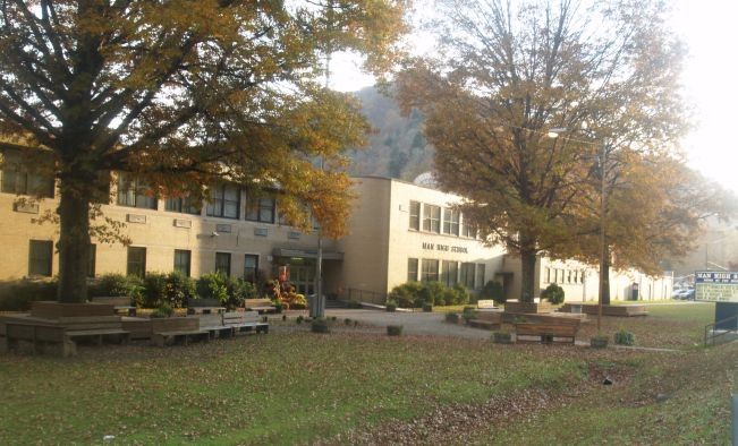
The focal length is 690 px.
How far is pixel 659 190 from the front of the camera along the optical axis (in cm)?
2786

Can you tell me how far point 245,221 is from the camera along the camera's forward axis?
36.2 metres

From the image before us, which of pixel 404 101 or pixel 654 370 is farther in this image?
pixel 404 101

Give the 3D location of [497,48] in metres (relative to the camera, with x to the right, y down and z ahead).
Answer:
(5.13, -7.02, 27.80)

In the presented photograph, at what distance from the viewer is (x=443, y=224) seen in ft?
159

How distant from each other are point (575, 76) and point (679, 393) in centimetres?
1661

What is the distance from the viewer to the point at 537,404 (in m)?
13.1

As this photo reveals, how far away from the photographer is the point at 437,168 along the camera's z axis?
29.3 m

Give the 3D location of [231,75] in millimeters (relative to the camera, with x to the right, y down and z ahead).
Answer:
(-3053, -3293, 15438)

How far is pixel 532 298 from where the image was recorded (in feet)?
97.3

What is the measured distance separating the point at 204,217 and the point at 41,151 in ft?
60.9

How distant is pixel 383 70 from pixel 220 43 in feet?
20.9

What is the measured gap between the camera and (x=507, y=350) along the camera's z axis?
18484mm

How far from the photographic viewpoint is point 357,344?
18.2 meters

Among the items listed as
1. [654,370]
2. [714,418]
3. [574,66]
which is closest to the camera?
[714,418]

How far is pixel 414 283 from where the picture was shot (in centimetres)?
4272

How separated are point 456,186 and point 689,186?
18.2 meters

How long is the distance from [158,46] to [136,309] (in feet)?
51.5

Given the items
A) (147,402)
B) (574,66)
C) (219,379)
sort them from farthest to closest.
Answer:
(574,66) → (219,379) → (147,402)

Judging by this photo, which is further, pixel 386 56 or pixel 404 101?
pixel 404 101

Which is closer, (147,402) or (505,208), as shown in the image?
(147,402)

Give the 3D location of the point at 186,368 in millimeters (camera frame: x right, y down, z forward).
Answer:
(-3425, 2733, 13016)

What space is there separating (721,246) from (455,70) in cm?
5557
